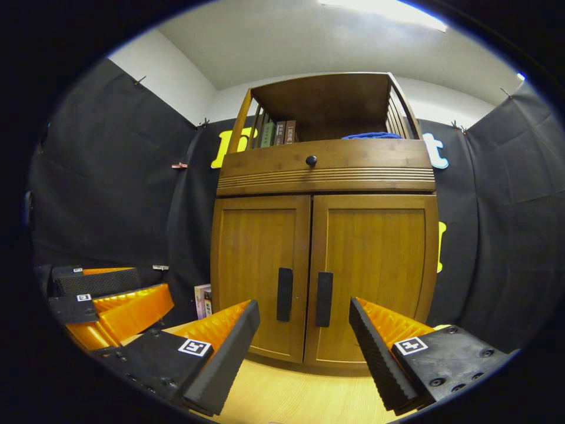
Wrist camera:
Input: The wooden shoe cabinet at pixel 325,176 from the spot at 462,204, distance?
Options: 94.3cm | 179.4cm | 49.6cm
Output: 94.3cm
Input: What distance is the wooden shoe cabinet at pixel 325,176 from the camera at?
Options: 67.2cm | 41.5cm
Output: 41.5cm
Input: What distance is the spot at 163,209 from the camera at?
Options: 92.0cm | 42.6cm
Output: 92.0cm
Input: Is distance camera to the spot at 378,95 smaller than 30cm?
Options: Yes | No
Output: No
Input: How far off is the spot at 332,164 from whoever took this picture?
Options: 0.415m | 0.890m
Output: 0.415m
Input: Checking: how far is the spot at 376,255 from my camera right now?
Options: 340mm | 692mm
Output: 340mm
